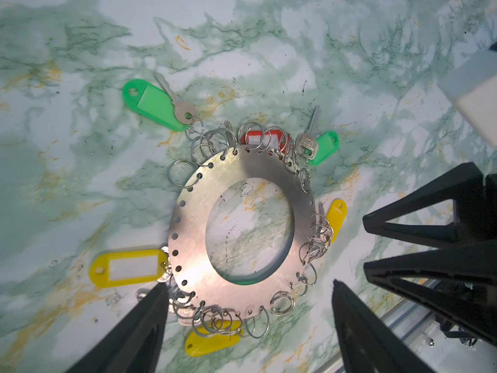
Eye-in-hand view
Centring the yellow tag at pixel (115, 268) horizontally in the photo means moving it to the right.
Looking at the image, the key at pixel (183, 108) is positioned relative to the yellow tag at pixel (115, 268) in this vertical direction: up.
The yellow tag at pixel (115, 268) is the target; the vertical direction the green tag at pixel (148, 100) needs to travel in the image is down.
